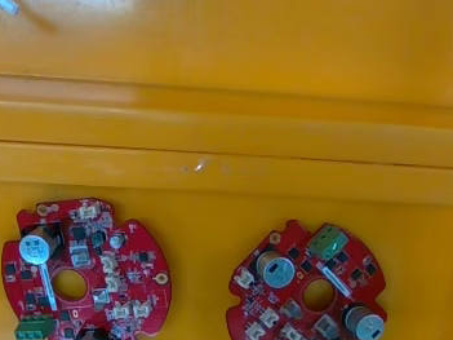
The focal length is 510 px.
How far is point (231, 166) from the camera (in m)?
0.194
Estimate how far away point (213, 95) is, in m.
0.243
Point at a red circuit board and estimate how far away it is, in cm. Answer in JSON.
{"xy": [272, 332], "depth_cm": 27.7}
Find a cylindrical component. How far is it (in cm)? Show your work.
Position in the image: (363, 323)
Edge pixels: (346, 313), (381, 335)
Size in the image = √((381 − 346)² + (335 − 313)²) = 41 px
True size ≈ 2.1 cm
Distance from the camera = focal length × true size / size in the image = 510 × 2.1 / 41 = 26.1 cm
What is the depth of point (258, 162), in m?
0.194
